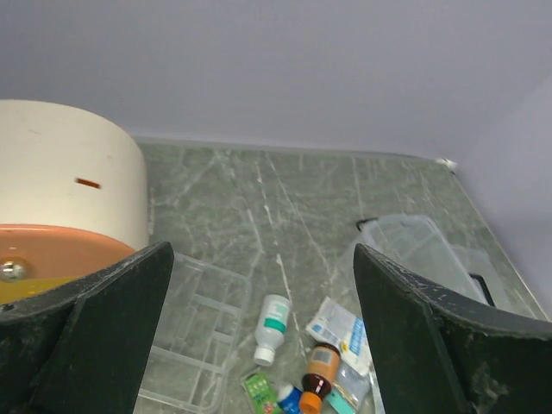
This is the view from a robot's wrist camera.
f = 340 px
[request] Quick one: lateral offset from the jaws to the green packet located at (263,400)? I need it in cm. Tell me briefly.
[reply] Maybe 1.7 cm left.
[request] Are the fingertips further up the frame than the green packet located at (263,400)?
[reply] Yes.
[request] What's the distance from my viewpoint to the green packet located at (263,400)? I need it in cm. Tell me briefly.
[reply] Close to 46.0 cm.
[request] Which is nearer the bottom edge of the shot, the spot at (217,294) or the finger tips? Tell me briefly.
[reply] The spot at (217,294) is closer to the bottom edge than the finger tips.
